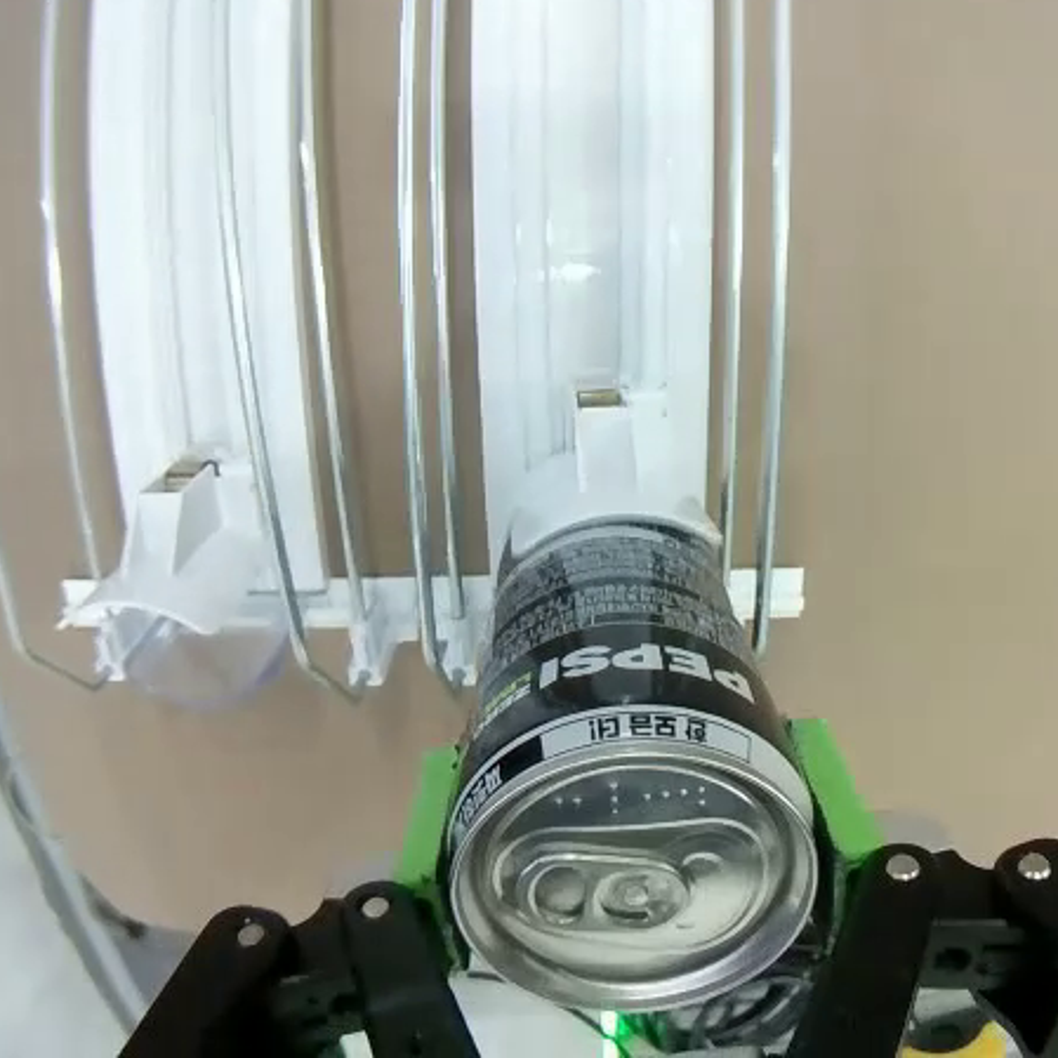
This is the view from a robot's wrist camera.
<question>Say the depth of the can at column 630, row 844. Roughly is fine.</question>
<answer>11 cm</answer>
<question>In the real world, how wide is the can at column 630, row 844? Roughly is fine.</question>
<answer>5 cm</answer>
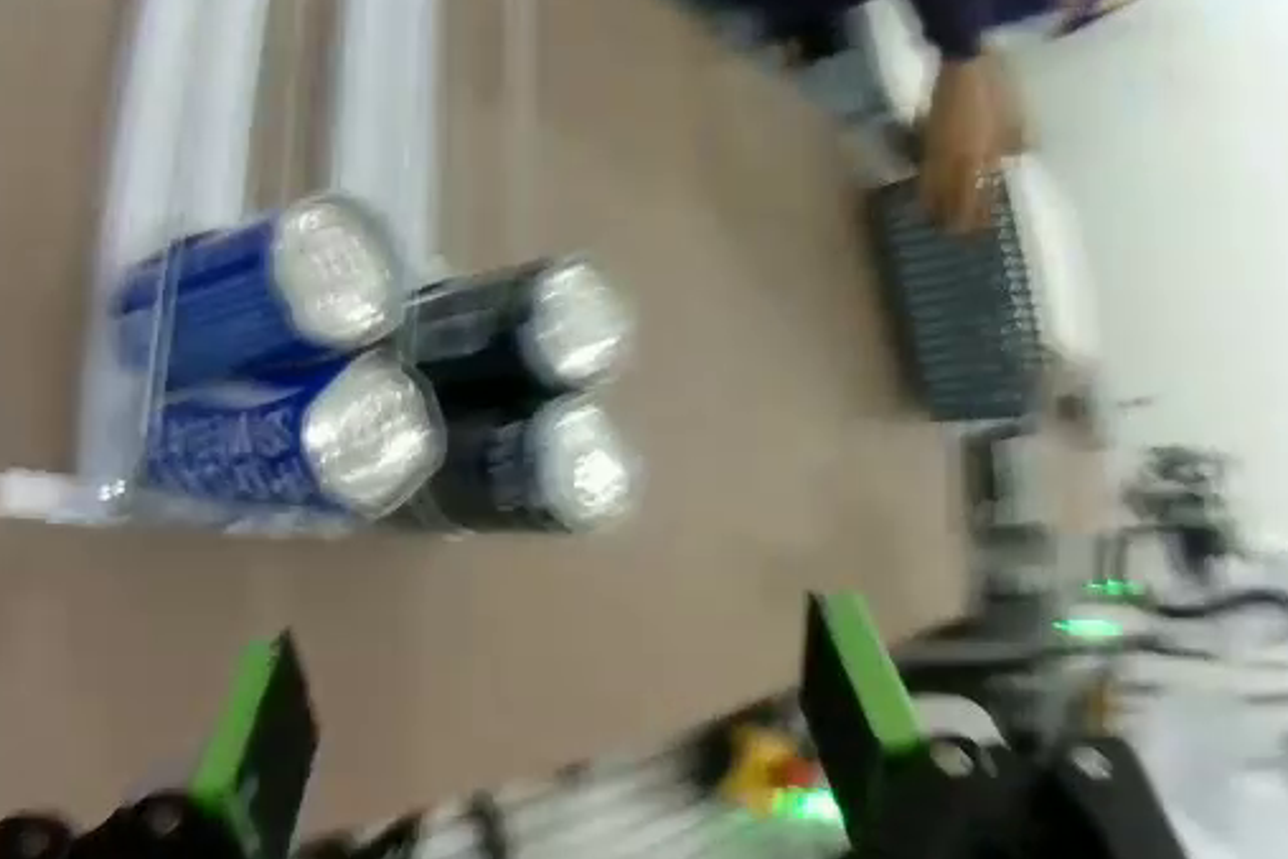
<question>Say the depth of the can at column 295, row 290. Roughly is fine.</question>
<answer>27 cm</answer>
